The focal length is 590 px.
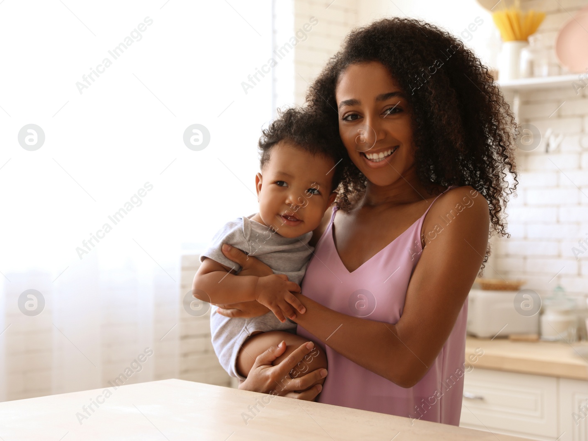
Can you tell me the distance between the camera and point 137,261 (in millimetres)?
2894

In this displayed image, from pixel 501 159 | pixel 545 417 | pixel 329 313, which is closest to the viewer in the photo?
pixel 329 313

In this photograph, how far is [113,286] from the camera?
2818mm

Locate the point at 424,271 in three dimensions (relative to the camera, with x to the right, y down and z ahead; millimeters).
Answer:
(285, 111, 1296)

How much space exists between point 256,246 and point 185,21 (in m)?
2.08

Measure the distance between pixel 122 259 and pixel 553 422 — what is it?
6.76 ft

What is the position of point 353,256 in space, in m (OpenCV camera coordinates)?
(0.15, 0.09, 1.50)

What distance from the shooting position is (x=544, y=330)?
3034mm

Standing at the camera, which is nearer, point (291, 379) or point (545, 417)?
point (291, 379)

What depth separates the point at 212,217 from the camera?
10.8 ft

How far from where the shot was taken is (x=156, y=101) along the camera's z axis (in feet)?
9.76

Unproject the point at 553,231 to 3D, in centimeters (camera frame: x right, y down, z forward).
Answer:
(138, 6, 318)

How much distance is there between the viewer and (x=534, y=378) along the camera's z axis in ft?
8.42

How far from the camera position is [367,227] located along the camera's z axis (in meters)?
1.54

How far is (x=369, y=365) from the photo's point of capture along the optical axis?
4.15ft

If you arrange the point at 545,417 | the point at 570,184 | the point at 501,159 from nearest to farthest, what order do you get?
the point at 501,159, the point at 545,417, the point at 570,184

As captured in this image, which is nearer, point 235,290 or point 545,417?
point 235,290

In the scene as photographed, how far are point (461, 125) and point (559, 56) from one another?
6.15 feet

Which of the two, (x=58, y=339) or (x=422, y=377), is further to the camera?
(x=58, y=339)

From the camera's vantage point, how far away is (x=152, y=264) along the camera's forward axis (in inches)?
116

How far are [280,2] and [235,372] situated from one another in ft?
9.15

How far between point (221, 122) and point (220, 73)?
0.91 ft

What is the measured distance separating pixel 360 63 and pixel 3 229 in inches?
65.8
